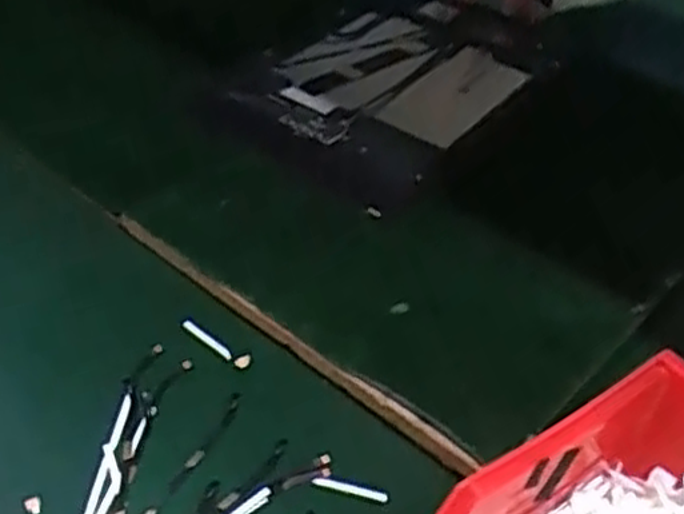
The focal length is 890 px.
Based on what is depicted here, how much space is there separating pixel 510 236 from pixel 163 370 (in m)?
0.186

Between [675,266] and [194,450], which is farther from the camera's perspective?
[675,266]

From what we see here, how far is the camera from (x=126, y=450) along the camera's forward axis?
14.73 inches

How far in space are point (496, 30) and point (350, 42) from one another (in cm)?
9.3

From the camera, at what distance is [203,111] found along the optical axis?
0.533 m

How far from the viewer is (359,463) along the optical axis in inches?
15.06

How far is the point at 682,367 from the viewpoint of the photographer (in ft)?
1.151

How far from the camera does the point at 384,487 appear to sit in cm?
37.7

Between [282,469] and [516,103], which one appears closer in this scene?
[282,469]

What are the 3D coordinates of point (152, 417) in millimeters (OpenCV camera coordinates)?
(-83, 70, 389)

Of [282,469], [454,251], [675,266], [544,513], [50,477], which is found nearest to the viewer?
[544,513]

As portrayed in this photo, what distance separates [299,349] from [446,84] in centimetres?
21.8

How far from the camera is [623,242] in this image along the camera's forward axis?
480mm

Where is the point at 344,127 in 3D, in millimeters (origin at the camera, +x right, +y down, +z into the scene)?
(1, -74, 508)

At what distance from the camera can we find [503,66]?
0.574 meters

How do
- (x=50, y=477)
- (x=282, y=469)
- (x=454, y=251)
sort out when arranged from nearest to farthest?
(x=282, y=469) < (x=454, y=251) < (x=50, y=477)

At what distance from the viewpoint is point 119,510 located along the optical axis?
13.92 inches

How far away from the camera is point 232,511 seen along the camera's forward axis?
0.360 metres

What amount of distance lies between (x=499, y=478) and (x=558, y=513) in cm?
5.6

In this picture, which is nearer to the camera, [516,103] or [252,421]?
[252,421]

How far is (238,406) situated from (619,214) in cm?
23.2

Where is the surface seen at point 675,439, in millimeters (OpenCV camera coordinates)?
(132, 72, 362)

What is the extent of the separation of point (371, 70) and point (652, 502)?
31.4 centimetres
